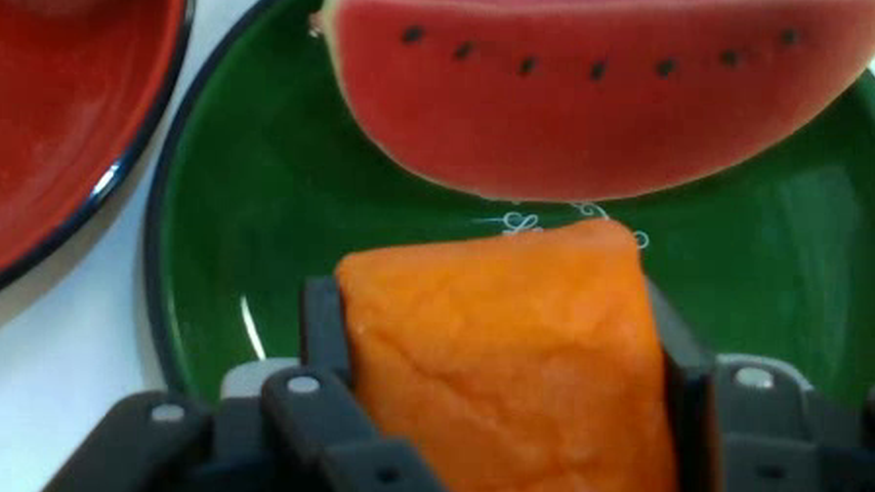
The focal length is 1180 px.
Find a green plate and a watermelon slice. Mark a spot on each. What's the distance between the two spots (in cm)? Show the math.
Green plate: pixel (766, 252), depth ≈ 35.6 cm
Watermelon slice: pixel (616, 86), depth ≈ 31.9 cm
Offset in the image plane ≈ 7.3 cm
Depth offset = 35.6 - 31.9 = 3.7 cm
Distance = sqrt(offset in the image plane^2 + depth offset^2) = sqrt(7.3^2 + 3.7^2) = 8.2 cm
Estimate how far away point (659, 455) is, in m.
0.15
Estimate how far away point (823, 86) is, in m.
0.32
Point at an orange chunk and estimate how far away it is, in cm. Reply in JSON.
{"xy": [506, 350], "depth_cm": 15.2}
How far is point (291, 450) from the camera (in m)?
0.12
